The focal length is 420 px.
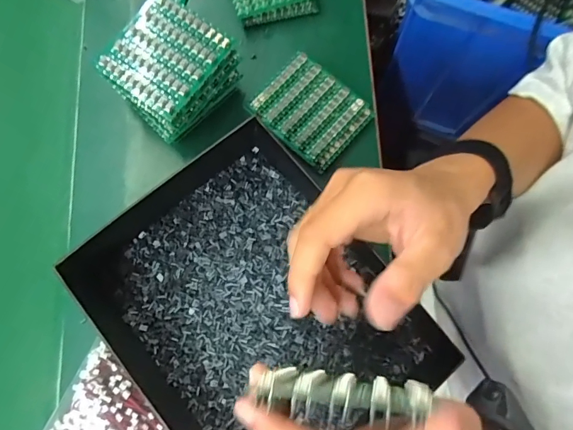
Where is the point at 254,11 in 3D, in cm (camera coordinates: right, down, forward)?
(-3.3, -21.0, 42.5)

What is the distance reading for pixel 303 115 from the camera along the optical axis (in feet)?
1.311

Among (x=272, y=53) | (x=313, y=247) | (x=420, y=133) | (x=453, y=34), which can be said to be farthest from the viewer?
(x=420, y=133)

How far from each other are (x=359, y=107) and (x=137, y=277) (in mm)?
250

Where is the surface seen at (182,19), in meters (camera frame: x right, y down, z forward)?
(-0.089, -0.166, 0.351)

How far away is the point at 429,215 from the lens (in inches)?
8.85

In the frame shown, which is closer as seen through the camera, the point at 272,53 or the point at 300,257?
the point at 300,257

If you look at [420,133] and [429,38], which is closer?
[429,38]

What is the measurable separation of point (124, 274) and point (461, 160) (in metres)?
0.272

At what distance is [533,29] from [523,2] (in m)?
0.239

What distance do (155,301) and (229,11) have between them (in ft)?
0.970

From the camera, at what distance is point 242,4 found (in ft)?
1.382

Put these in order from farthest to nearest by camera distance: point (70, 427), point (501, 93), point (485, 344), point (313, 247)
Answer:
point (501, 93), point (485, 344), point (70, 427), point (313, 247)

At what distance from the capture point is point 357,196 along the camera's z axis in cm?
21.6

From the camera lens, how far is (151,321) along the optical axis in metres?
0.339

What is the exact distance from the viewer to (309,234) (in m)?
0.216

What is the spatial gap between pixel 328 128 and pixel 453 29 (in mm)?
289

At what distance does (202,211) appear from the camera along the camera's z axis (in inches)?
13.97

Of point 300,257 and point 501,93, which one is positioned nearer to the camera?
point 300,257

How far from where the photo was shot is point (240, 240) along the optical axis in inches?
13.59

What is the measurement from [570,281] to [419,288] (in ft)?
0.470

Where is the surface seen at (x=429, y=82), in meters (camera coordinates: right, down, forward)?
(0.238, -0.222, 0.701)

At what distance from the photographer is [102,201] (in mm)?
404
